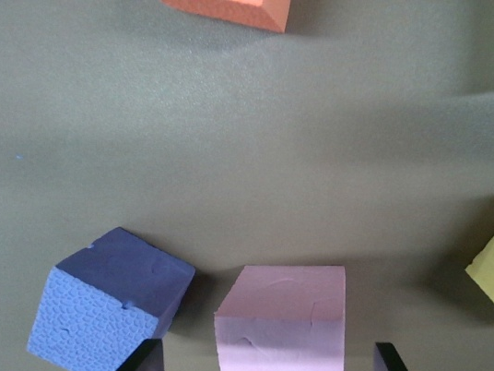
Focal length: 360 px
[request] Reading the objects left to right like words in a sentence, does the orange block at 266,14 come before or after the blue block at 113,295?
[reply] after
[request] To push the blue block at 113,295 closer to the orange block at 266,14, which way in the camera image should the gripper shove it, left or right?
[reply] right
